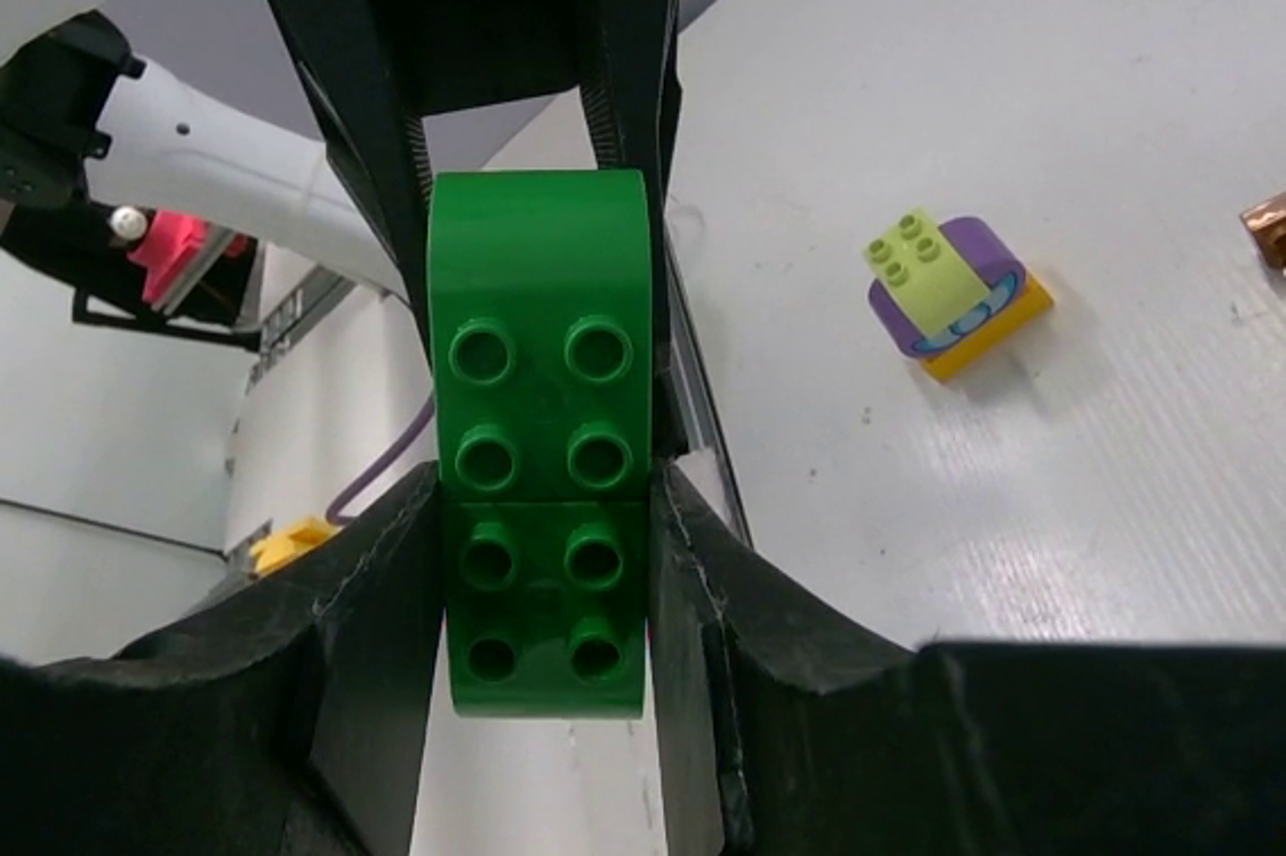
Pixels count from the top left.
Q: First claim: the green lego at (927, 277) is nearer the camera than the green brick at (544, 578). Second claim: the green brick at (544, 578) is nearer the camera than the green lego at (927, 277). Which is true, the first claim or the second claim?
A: The second claim
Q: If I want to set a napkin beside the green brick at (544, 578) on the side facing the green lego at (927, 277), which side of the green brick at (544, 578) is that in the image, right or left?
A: Right
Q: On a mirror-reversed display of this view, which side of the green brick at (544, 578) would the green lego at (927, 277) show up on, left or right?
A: Left
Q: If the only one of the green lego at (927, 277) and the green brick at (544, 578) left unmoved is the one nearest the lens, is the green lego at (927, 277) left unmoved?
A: No
